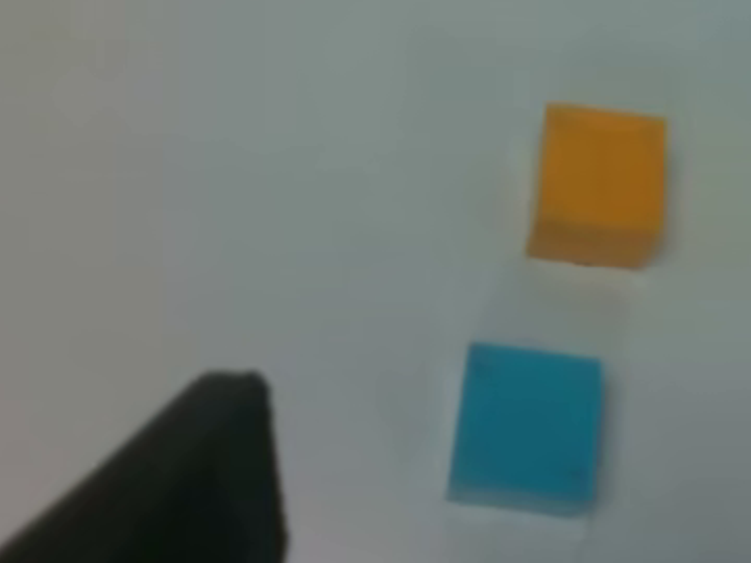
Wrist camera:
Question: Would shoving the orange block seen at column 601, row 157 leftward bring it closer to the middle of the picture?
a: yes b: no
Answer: a: yes

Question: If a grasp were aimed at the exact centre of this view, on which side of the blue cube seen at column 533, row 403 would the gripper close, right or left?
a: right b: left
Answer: b: left

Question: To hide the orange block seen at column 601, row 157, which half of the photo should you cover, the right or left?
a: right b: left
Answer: a: right

